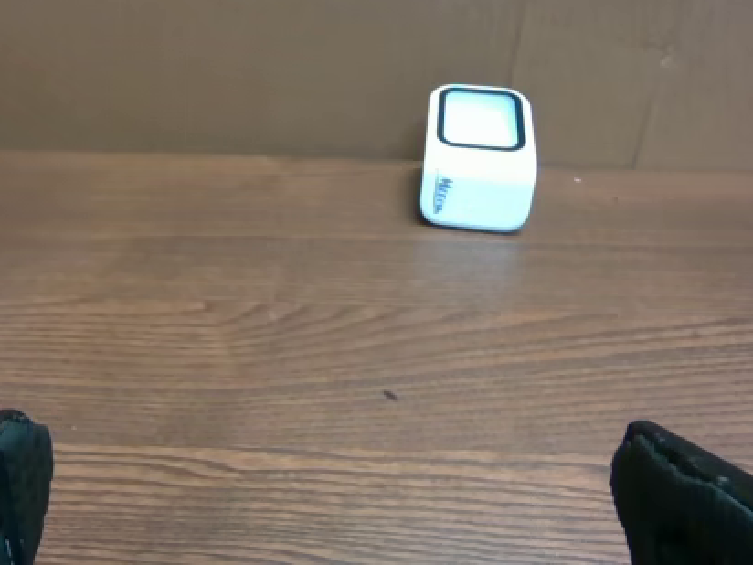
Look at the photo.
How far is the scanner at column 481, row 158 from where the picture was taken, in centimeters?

Around 48.0 cm.

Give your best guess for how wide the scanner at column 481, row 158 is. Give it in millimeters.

That'd be about 89 mm.

